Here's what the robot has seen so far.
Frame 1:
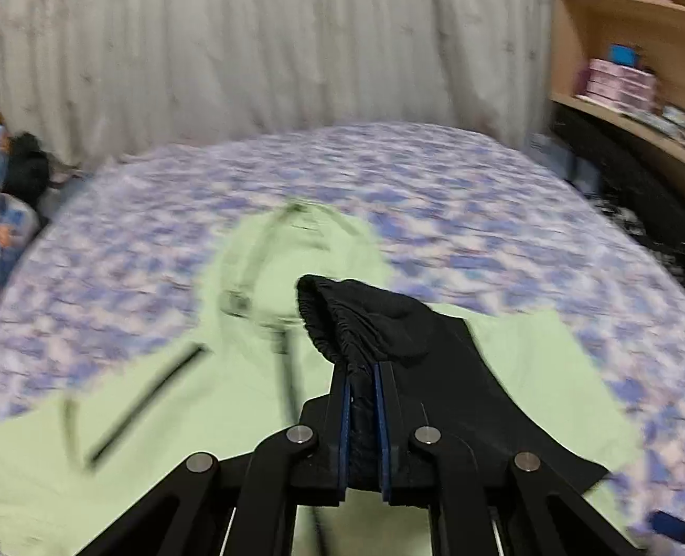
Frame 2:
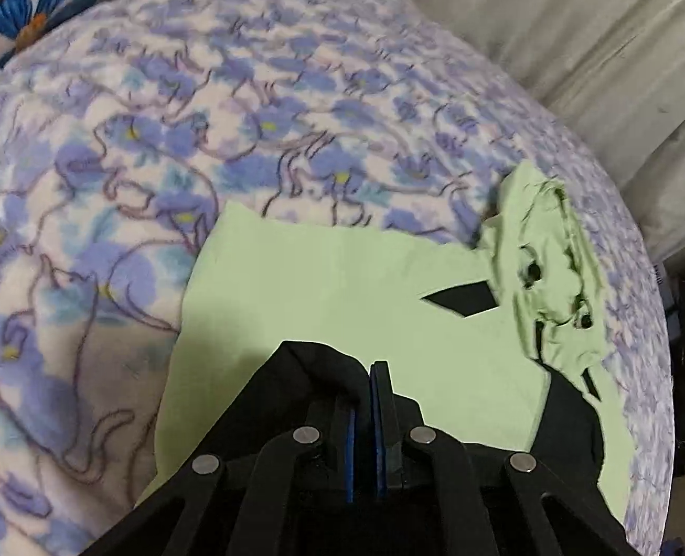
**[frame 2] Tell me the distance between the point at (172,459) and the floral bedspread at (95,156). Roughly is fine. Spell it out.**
twenty centimetres

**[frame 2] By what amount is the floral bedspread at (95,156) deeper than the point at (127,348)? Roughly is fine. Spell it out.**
three centimetres

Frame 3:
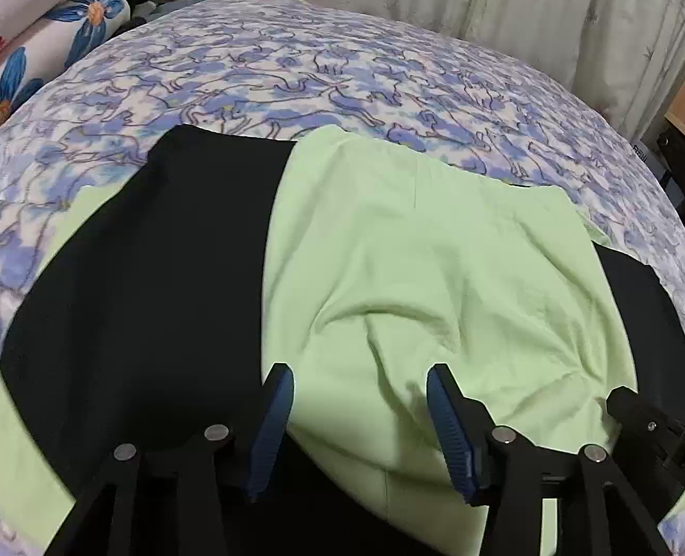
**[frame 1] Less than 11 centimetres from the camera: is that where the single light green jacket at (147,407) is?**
no

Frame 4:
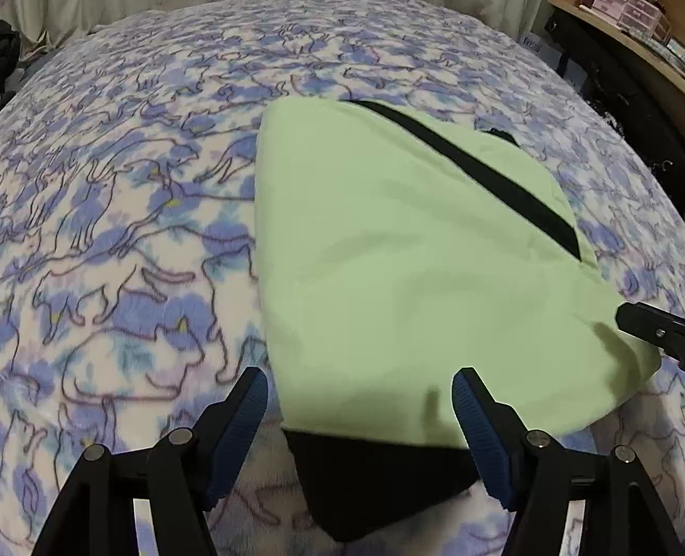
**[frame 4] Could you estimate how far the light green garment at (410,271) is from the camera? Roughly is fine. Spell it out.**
eighteen centimetres

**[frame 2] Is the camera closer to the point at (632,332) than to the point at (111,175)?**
no

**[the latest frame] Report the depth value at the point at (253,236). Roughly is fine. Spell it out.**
twenty-four centimetres

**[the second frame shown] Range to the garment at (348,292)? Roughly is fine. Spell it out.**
twenty centimetres

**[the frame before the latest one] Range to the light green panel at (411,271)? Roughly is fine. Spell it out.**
sixteen centimetres

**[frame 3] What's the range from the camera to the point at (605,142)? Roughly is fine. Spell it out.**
fifty-five centimetres

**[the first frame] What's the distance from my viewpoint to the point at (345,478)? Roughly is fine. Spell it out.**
seven centimetres

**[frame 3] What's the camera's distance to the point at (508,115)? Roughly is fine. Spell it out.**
forty-four centimetres

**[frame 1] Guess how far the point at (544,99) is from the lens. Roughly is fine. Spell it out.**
ninety-nine centimetres

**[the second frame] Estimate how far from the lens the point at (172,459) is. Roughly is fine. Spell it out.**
twelve centimetres

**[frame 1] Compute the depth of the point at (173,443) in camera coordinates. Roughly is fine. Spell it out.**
twenty-five centimetres

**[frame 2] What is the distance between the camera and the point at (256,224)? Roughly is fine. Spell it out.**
twenty centimetres

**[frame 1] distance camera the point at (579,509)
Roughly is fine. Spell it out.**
four centimetres

